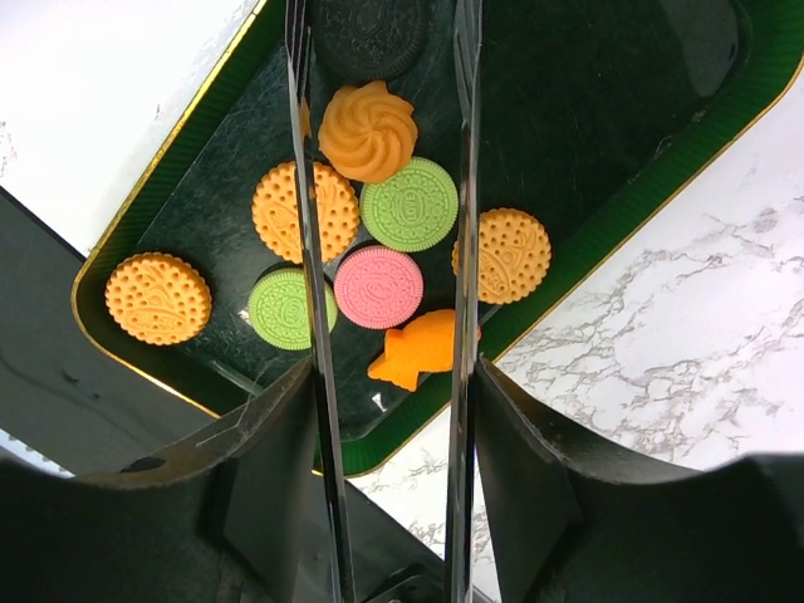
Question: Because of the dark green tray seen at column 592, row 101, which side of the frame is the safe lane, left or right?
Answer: left

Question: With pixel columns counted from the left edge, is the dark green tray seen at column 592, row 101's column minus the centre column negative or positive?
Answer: positive

